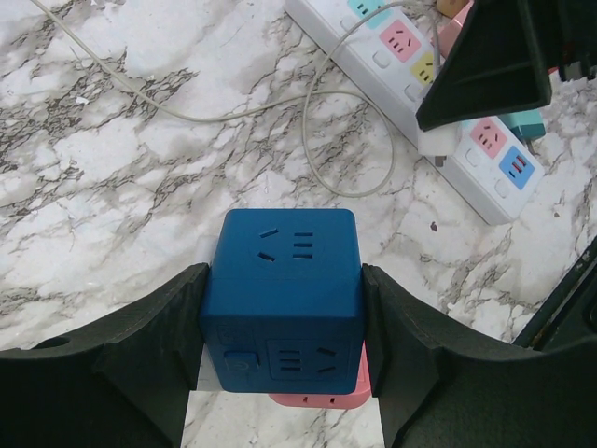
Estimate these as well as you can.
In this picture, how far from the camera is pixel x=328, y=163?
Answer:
331mm
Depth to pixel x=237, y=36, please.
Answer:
326mm
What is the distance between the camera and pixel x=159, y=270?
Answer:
273mm
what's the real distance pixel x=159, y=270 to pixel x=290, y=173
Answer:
133mm
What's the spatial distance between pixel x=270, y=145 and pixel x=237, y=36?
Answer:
105mm
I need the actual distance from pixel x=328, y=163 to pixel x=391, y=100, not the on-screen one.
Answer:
83mm
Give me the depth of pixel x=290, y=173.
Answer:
319mm
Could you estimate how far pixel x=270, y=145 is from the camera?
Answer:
318mm
